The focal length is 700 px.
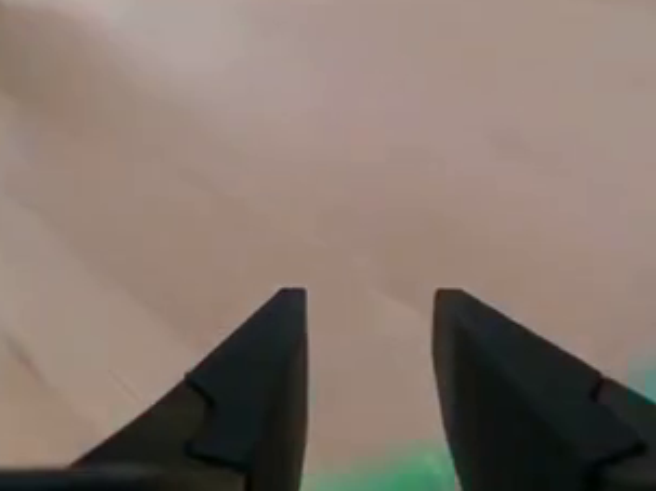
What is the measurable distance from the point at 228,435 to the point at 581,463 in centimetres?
3.1

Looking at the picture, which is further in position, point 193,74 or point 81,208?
point 81,208

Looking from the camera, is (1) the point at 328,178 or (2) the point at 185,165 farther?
(2) the point at 185,165

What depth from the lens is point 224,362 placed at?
0.260 feet

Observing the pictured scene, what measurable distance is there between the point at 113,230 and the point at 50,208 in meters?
0.05

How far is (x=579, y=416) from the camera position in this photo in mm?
67

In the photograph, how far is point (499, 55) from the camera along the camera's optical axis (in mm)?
190

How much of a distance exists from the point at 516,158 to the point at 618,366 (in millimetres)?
57

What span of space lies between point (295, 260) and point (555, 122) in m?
0.09

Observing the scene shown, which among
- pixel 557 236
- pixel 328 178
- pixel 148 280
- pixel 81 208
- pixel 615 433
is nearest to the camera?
pixel 615 433

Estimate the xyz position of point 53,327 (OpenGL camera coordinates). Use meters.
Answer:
(-0.112, -0.033, -0.286)

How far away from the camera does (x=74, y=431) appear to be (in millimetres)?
262

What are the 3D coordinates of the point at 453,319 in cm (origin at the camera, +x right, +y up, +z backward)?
(1.7, -1.0, -9.5)

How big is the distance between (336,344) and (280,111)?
0.08 m

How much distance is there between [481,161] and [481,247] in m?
0.02

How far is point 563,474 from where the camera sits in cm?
6.6

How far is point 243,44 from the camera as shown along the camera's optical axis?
25.5 centimetres

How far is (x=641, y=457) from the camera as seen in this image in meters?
0.06

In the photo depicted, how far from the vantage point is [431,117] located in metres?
0.20

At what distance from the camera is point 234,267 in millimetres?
232

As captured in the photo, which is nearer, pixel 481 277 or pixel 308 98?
pixel 481 277

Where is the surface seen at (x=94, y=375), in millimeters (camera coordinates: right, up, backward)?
(-87, -48, -263)

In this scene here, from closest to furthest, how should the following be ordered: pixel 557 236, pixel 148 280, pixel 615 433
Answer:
pixel 615 433
pixel 557 236
pixel 148 280
